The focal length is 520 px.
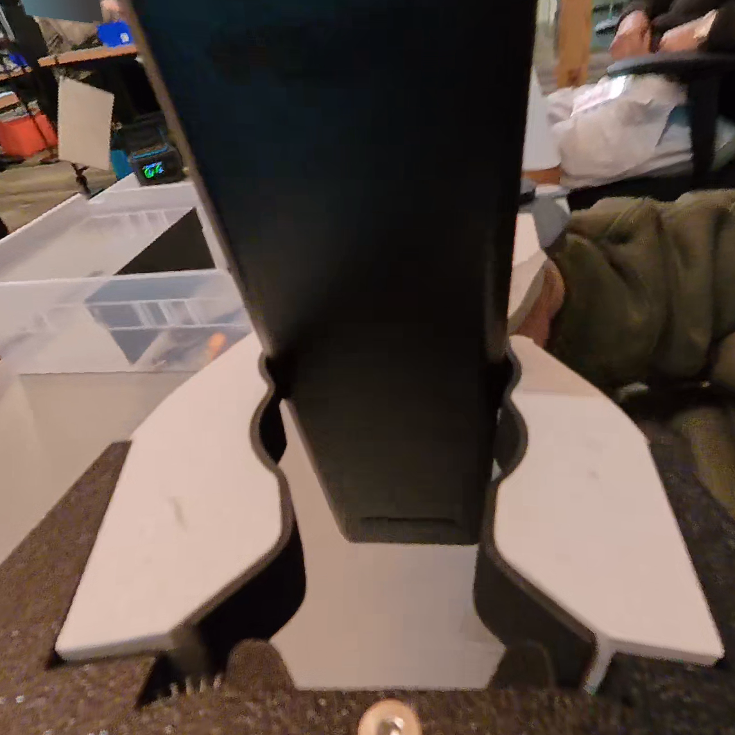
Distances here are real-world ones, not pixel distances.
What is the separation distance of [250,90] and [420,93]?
0.022 metres

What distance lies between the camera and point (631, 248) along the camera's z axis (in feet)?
0.954

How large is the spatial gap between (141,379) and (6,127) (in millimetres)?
5868

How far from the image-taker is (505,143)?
0.069 m

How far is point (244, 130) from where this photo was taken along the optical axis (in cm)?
7.1

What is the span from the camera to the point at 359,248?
8.4 centimetres

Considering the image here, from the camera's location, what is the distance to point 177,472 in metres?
0.085

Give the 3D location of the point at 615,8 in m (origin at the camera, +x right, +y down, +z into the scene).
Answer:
(2.018, -2.909, 4.147)

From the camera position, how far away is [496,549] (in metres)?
0.070

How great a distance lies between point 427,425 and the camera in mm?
116

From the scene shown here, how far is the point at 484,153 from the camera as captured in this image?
0.070 metres

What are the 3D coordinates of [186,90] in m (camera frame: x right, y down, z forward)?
(-0.023, -0.036, 0.068)

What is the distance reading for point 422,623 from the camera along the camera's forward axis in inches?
9.98

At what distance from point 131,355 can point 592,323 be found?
382 mm

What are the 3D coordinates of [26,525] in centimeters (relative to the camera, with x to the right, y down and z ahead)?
(-22.8, 10.6, 36.0)
